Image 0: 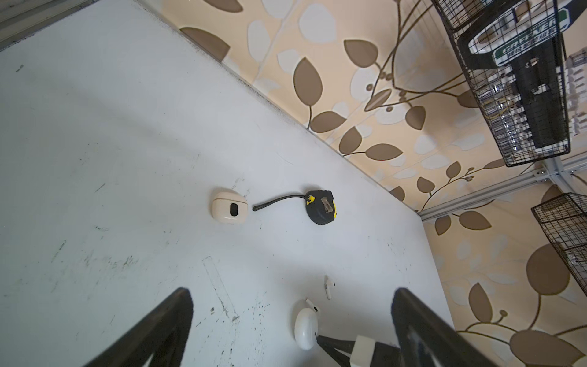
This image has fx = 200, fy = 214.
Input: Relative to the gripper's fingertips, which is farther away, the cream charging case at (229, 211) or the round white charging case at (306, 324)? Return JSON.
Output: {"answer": "round white charging case"}
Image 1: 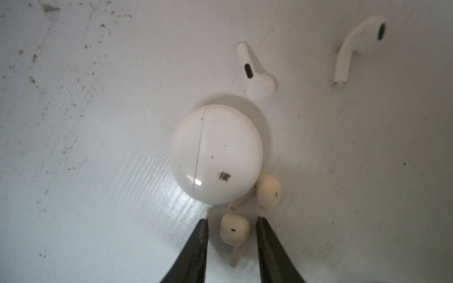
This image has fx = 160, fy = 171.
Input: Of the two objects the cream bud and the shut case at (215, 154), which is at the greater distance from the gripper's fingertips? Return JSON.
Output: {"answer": "shut case"}
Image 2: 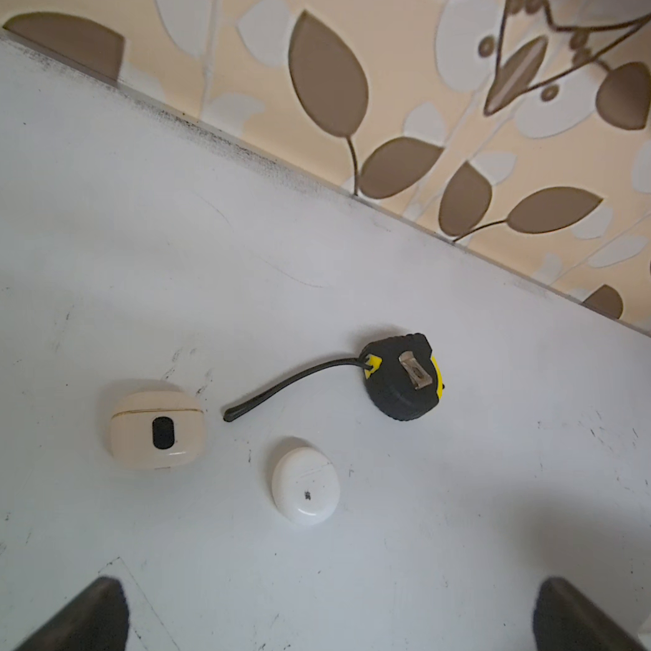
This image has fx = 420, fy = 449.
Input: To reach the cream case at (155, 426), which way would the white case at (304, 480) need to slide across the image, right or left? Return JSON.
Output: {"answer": "left"}
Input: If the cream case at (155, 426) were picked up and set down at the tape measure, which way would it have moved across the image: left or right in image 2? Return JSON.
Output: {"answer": "right"}
